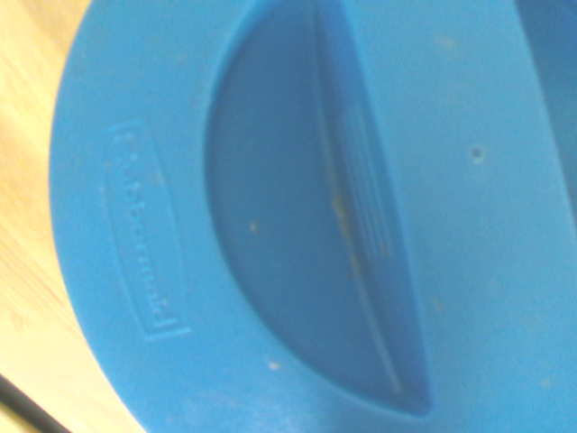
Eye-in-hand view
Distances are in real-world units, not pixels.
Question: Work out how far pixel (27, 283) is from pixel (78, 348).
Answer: 7.1 centimetres

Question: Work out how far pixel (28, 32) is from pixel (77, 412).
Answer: 31.6 centimetres

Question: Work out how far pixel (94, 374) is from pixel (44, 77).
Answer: 24.9 centimetres

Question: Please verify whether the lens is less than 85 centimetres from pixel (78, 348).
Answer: Yes

